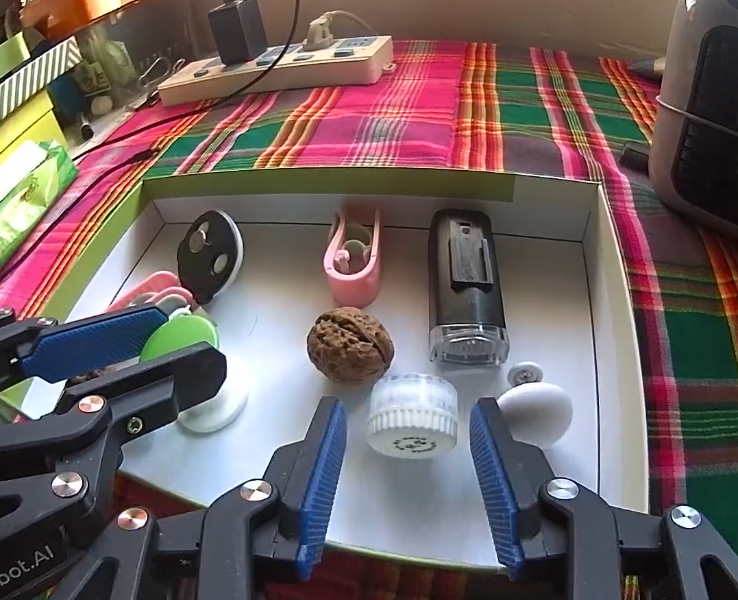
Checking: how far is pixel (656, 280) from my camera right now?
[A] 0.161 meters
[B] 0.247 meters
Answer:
A
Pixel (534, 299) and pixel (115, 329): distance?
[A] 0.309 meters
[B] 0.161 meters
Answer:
B
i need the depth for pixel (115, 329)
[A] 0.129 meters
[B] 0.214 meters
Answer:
A
